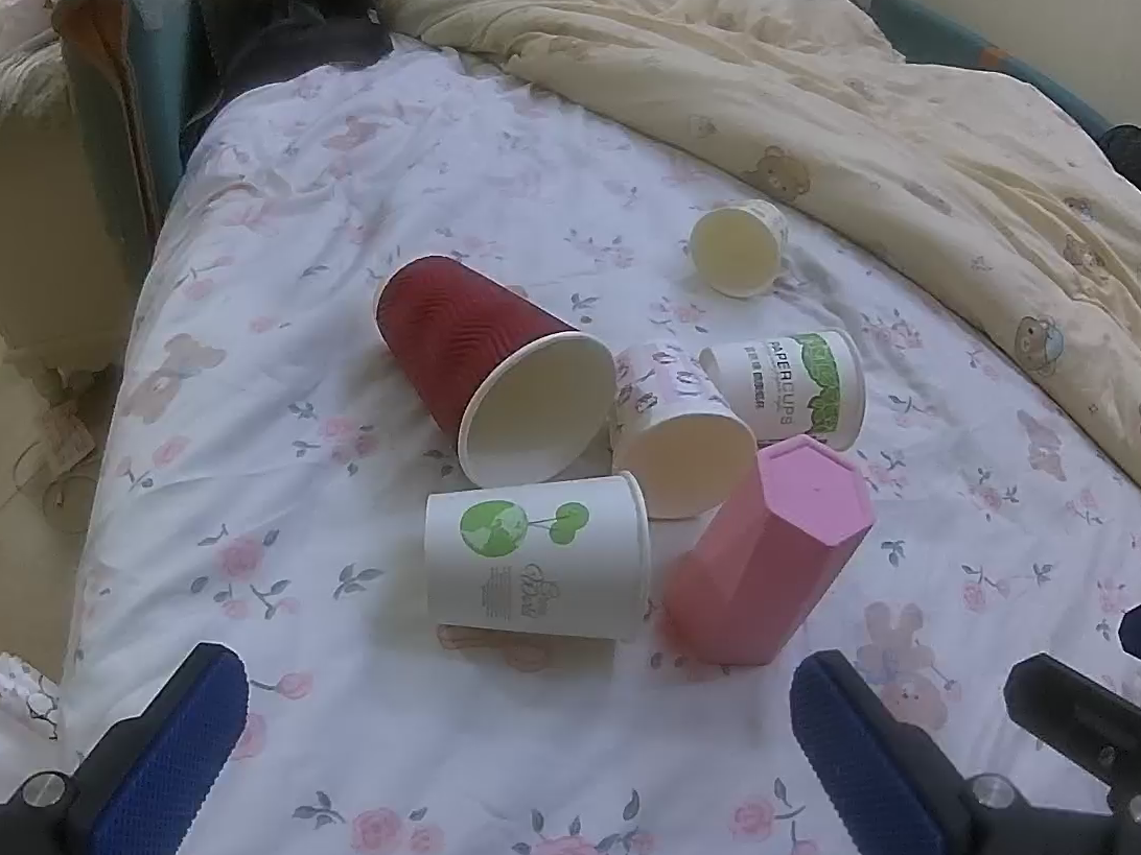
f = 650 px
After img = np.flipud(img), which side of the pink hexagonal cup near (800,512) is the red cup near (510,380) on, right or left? Left.
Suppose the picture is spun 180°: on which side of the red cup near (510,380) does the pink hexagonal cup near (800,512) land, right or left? Left.
